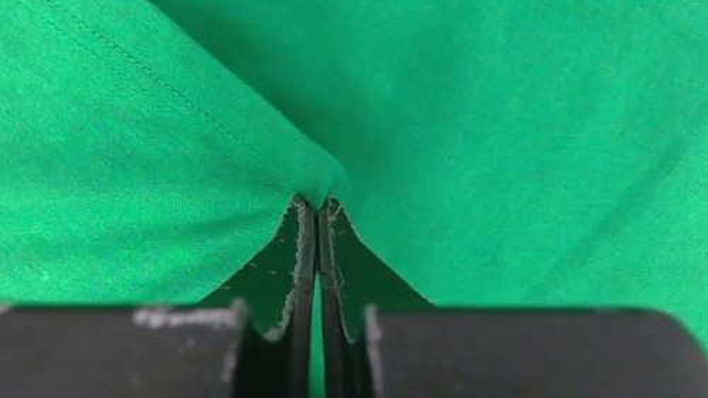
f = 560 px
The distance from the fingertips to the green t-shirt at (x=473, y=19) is 68 mm.
